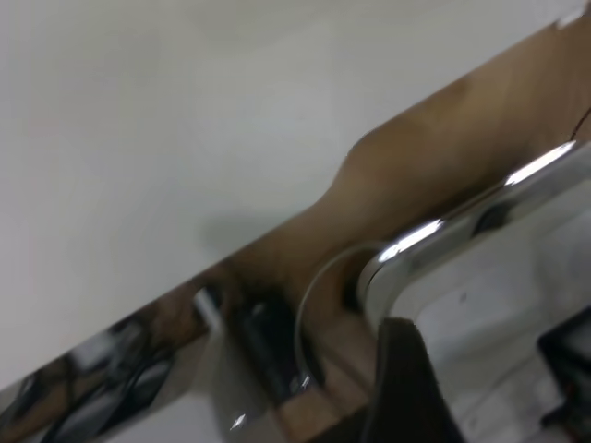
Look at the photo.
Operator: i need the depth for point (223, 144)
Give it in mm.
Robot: 413 mm.
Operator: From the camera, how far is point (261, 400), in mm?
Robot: 1276 mm.
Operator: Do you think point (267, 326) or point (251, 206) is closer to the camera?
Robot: Point (251, 206).
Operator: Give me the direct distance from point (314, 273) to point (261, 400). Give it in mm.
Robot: 308 mm.
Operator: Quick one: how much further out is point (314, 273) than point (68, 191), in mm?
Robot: 863 mm.
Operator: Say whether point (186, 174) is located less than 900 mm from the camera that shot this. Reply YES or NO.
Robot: YES.
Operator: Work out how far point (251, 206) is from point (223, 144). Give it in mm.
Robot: 50 mm.
